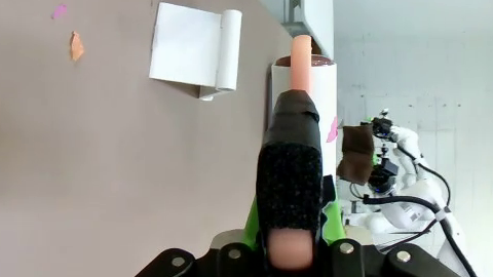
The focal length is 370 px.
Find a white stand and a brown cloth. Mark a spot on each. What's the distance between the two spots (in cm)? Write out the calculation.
White stand: pixel (196, 41), depth: about 47.3 cm
Brown cloth: pixel (356, 164), depth: about 90.4 cm
Offset in the image plane: about 40.7 cm
Depth offset = 90.4 - 47.3 = 43.1 cm
Straight-line distance = sqrt(offset in the image plane^2 + depth offset^2) = sqrt(40.7^2 + 43.1^2) = 59.3 cm
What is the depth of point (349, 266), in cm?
8.9
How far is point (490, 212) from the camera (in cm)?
319.3
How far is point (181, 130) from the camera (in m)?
0.514
